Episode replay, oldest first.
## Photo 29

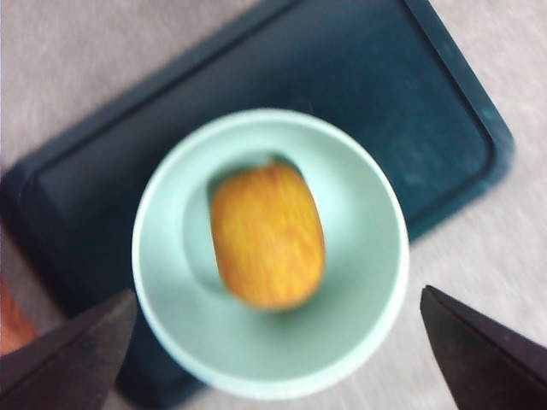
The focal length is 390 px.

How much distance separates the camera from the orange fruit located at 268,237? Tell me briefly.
18.5 centimetres or so.
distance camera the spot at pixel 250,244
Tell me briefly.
About 18.5 centimetres from the camera.
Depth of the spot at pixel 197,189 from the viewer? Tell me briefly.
It's roughly 20.0 centimetres from the lens.
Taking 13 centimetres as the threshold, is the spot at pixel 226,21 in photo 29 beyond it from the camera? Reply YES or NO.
YES
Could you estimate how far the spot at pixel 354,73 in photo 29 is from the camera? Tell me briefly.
About 23.3 centimetres.
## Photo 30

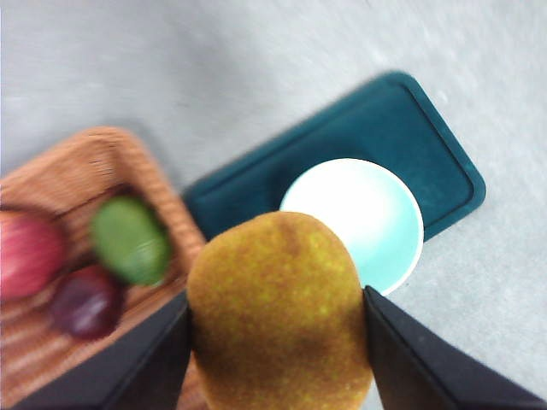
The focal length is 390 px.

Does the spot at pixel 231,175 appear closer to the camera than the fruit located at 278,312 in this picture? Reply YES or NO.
NO
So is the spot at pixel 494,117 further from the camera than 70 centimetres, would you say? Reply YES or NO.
NO
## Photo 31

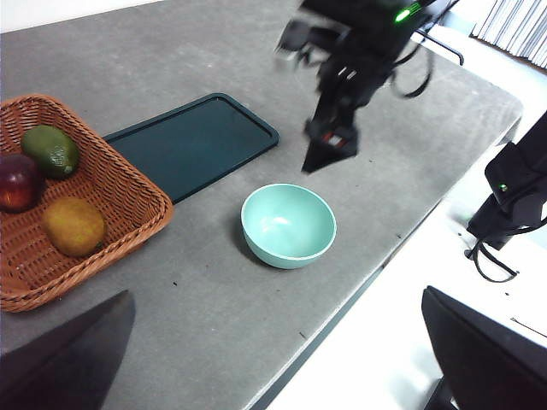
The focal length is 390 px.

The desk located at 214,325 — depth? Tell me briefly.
43.1 centimetres or so.
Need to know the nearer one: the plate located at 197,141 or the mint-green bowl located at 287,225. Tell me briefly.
The mint-green bowl, it seems.
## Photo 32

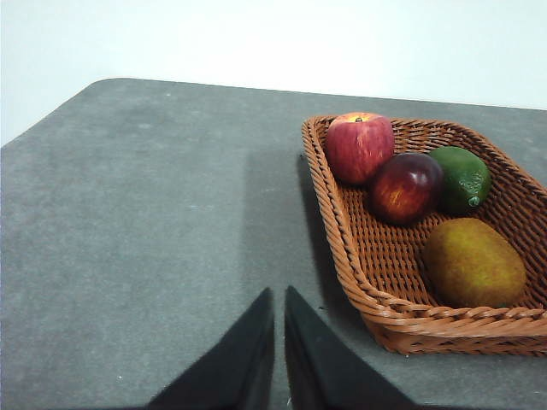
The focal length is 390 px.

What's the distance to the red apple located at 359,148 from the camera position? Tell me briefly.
Estimated at 36.8 centimetres.
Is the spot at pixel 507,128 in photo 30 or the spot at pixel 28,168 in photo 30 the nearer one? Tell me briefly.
Closer: the spot at pixel 28,168 in photo 30
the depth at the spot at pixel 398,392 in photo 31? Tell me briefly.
Roughly 41.4 centimetres from the viewpoint.
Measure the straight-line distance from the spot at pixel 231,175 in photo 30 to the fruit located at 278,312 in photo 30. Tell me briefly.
I'd say 28.8 centimetres.
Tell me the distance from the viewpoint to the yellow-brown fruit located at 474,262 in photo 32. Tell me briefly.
25.2 centimetres.
